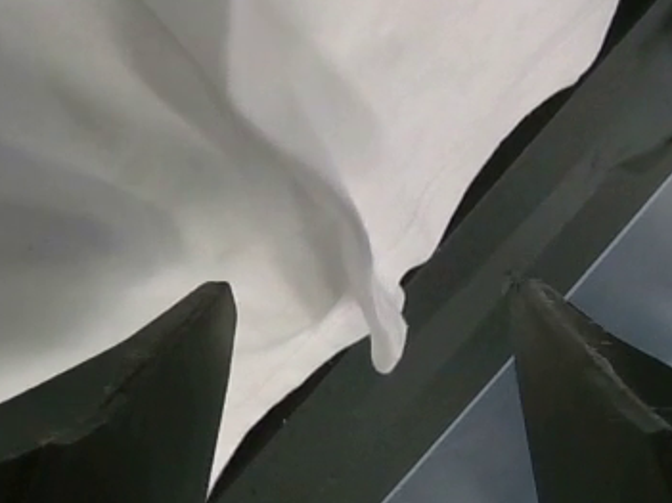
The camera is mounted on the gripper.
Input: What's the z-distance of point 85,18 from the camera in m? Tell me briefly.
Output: Depth: 0.111 meters.
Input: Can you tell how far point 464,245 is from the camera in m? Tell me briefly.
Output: It's about 0.249 meters away.
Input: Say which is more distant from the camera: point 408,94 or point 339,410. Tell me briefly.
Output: Point 339,410 is further.
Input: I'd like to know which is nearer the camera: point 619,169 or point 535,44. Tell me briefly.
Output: Point 535,44 is the nearer one.
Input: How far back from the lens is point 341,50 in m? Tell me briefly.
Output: It's roughly 0.147 meters from the lens.
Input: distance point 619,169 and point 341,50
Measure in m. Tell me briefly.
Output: About 0.179 meters.
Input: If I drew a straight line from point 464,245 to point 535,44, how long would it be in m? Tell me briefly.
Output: Around 0.075 meters, point to point.
